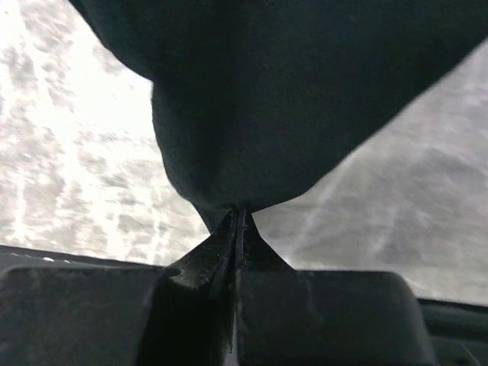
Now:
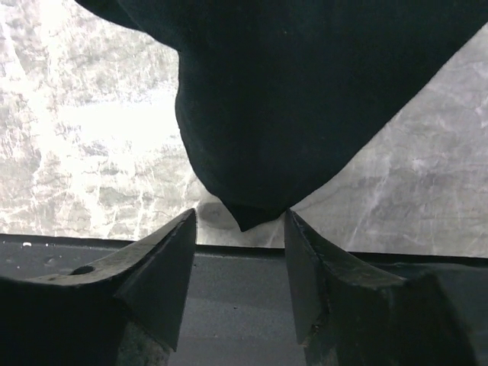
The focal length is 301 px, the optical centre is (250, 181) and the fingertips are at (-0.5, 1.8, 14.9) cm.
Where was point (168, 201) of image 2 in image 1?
[181, 232]
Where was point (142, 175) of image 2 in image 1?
[158, 207]
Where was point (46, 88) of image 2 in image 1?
[74, 125]
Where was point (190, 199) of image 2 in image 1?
[202, 231]
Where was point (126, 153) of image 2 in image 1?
[144, 187]
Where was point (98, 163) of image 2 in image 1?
[118, 194]
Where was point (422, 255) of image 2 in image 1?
[423, 298]
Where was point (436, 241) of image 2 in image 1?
[437, 286]
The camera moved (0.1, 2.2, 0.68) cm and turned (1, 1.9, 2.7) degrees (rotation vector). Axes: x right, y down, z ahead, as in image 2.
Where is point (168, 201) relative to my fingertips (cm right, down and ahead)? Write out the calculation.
Match in image 1: (181, 232)
Lens distortion: small
Without the rotation = (181, 232) rotated by (-1, -1.9, -2.7) degrees = (173, 241)
Disparity in y = 241 - 201 = 40 px
Pixels from centre = 241 - 181 = 60 px
Depth = (focal length * move down - pixels from centre * move ahead) / disparity = (301 * 2.2 - 60 * 0.68) / 40 = (662.2 - 40.8) / 40 = 621.4 / 40 = 15.5 cm
Right of the camera = (x - centre x) * depth / focal length = (168 - 250) * 15.5 / 301 = -4.2 cm
Down from the camera = (y - centre y) * depth / focal length = (201 - 181) * 15.5 / 301 = 1.0 cm
Offset = (right, down, depth) - fingertips = (-4.2, 1.0, 15.5) - (-0.5, 1.8, 14.9) = (-3.7, -0.8, 0.6) cm
Would the fingertips close on that exact spot? maybe
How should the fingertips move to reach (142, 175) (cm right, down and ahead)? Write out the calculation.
Match in image 1: (158, 207)
Lens distortion: small
Without the rotation = (158, 207) rotated by (-1, -1.9, -2.7) degrees = (148, 217)
Disparity in y = 217 - 175 = 42 px
Pixels from centre = 217 - 181 = 36 px
Depth = (focal length * move down - pixels from centre * move ahead) / disparity = (301 * 2.2 - 36 * 0.68) / 42 = (662.2 - 24.48) / 42 = 637.72 / 42 = 15.2 cm
Right of the camera = (x - centre x) * depth / focal length = (142 - 250) * 15.2 / 301 = -5.5 cm
Down from the camera = (y - centre y) * depth / focal length = (175 - 181) * 15.2 / 301 = -0.3 cm
Offset = (right, down, depth) - fingertips = (-5.5, -0.3, 15.2) - (-0.5, 1.8, 14.9) = (-5.0, -2.1, 0.3) cm
Would the fingertips close on that exact spot? no
